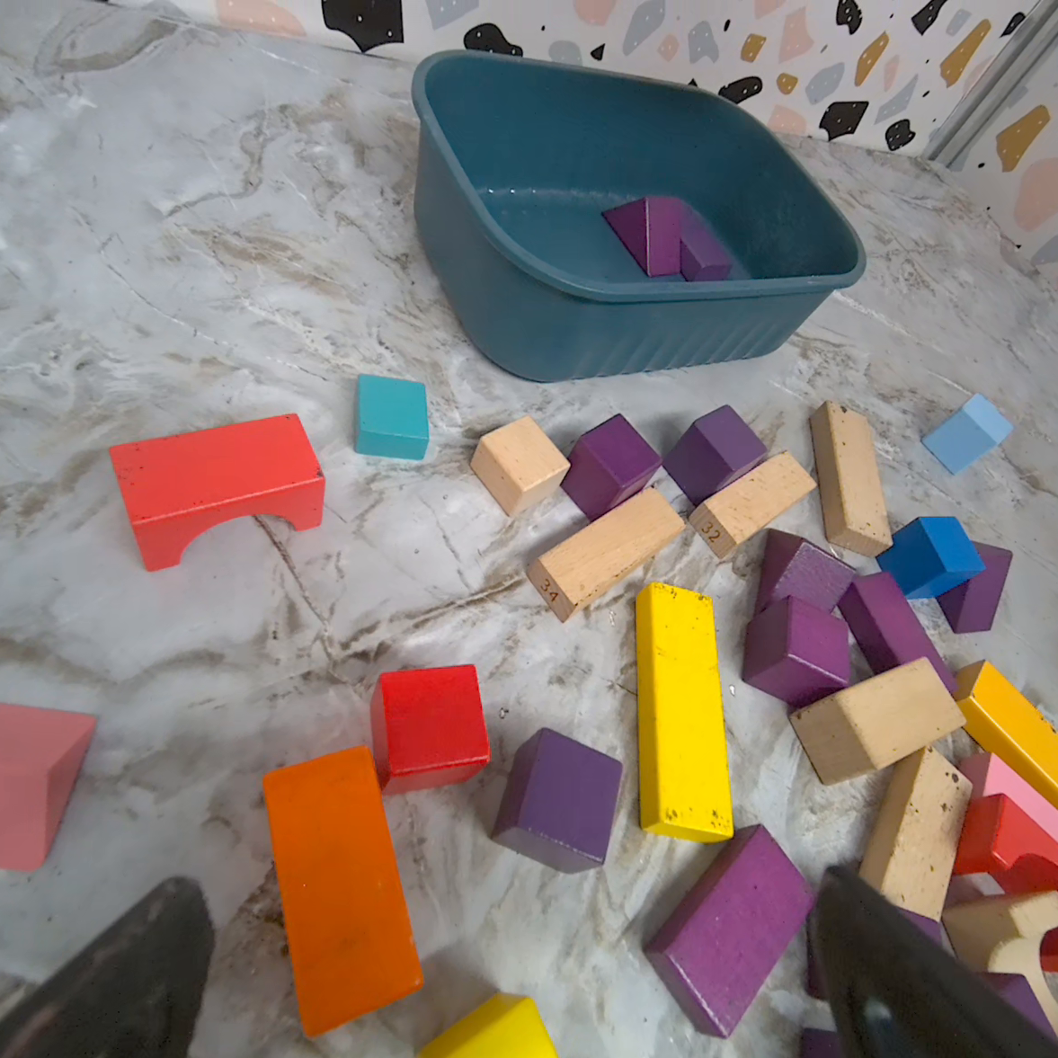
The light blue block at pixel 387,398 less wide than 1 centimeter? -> No
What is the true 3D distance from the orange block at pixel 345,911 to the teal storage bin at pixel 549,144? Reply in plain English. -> That's roughly 37.4 centimeters.
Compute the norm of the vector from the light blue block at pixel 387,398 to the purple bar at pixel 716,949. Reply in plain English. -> That's roughly 21.5 centimeters.
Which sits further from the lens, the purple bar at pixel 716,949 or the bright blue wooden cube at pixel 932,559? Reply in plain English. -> It's the bright blue wooden cube.
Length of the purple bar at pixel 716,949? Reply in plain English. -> It comes to about 5.8 centimeters.
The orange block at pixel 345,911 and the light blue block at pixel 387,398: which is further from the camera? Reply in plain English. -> The light blue block is more distant.
